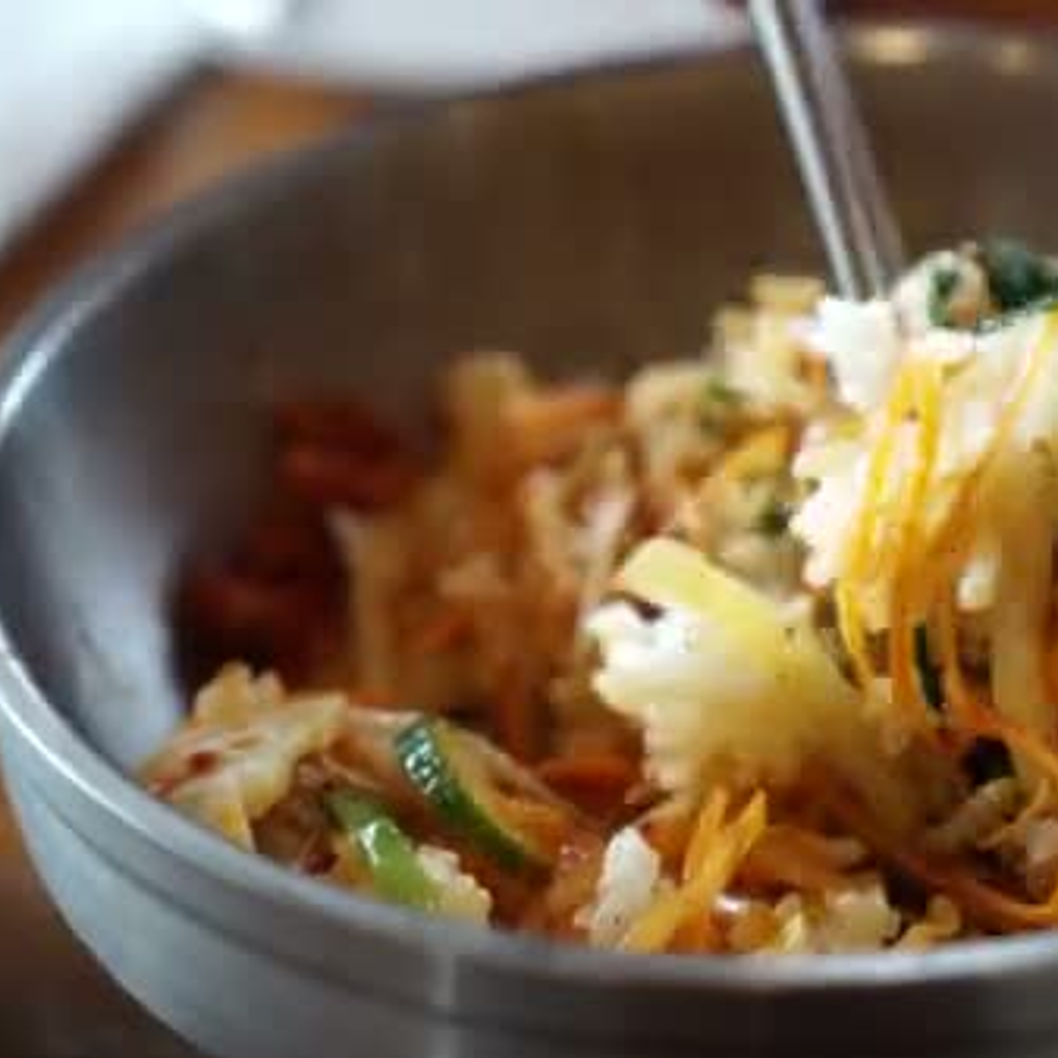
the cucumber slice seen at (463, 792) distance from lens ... 0.457 m
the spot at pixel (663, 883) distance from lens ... 0.438 m
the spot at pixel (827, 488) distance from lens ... 0.452 m
